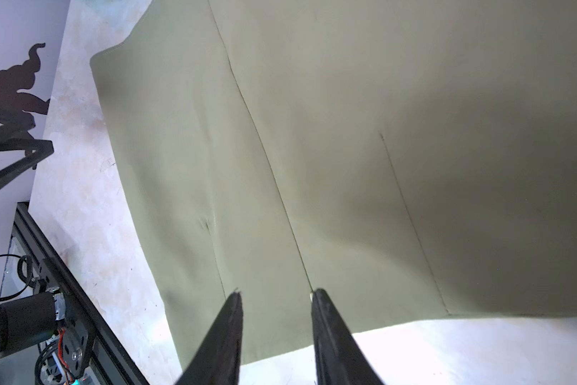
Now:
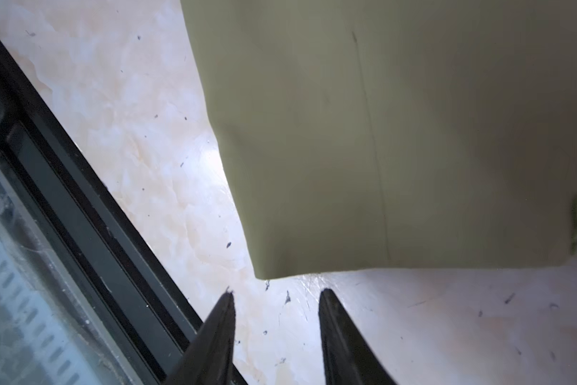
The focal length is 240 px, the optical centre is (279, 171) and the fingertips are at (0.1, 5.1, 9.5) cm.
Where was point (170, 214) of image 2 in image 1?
[162, 369]
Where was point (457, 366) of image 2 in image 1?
out of view
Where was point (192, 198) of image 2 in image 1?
[169, 353]
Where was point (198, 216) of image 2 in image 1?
[173, 365]
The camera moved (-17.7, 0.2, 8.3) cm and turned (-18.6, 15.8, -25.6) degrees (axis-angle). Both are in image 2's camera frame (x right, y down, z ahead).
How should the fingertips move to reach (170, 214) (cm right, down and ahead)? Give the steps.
In image 1: (162, 369)
Lens distortion: small
With the camera's turn undone = (162, 369) rotated by (18.6, -15.8, 25.6) degrees = (29, 210)
Shift in x = 29 - 170 = -141 px
Pixels from centre = 29 - 279 = -250 px
Depth = (focal length * move right - pixels from centre * move ahead) / shift = (240 * (-17.7) - (-250) * 8.3) / (-141) = (-4248 - (-2075)) / (-141) = -2173 / (-141) = 15.4 cm
Right of the camera ~ -7.0 cm
Down from the camera ~ 2.6 cm
Offset = (right, down, depth) - fingertips = (-7.0, 2.6, 15.4) - (0.1, 5.1, 9.5) = (-7.1, -2.5, 5.9) cm
If I closed now, would that point be between the fingertips? no
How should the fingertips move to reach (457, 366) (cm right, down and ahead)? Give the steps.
In image 1: out of view, so can't triangulate
Depth ~ 12.3 cm
Right of the camera ~ 9.2 cm
Down from the camera ~ 9.3 cm
Offset = (right, down, depth) - fingertips = (9.2, 9.3, 12.3) - (0.1, 5.1, 9.5) = (9.1, 4.2, 2.8) cm
If I closed now, would that point be between the fingertips? no
